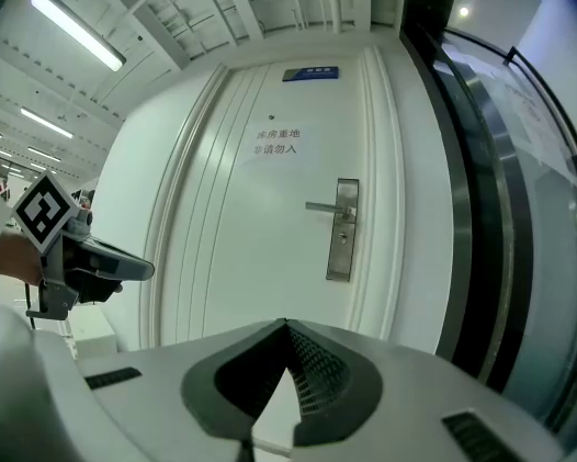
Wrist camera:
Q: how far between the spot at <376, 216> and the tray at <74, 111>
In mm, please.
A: Not in frame.
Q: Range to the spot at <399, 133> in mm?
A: 491 mm.
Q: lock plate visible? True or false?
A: True.
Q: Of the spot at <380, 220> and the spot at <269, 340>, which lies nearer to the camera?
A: The spot at <269, 340>.
